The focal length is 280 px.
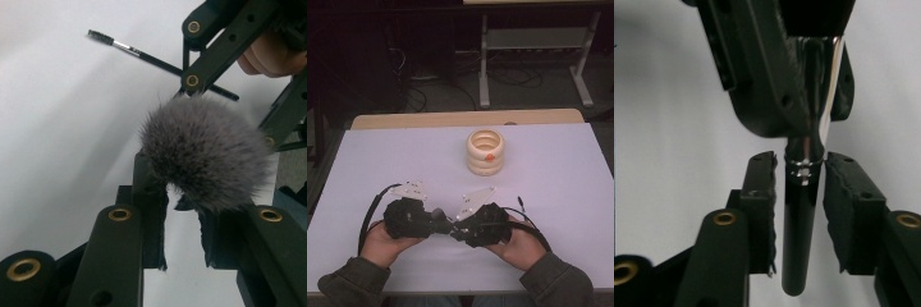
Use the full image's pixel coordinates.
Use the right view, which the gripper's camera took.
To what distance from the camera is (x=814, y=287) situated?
0.519 feet

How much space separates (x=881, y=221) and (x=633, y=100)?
0.202 m

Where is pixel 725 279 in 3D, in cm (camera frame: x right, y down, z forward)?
(-0.7, 2.2, 4.9)

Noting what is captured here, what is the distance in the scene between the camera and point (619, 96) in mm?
213

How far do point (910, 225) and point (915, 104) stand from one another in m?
0.186

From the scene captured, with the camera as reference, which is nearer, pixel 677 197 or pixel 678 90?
pixel 677 197

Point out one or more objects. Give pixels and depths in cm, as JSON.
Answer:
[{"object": "glossy black handle", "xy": [798, 224], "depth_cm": 9.1}]

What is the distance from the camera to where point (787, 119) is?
0.074 meters

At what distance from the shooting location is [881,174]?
0.624 feet

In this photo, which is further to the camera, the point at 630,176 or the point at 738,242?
the point at 630,176

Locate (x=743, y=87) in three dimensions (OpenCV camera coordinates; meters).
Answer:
(-0.006, -0.018, 0.076)

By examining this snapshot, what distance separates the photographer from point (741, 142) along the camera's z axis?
0.198m

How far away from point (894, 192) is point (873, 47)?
0.133m

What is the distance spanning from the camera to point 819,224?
174mm

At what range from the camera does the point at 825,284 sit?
0.159 metres

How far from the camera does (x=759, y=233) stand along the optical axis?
0.071m

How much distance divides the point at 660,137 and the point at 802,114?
0.154m

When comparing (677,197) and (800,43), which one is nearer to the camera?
(800,43)
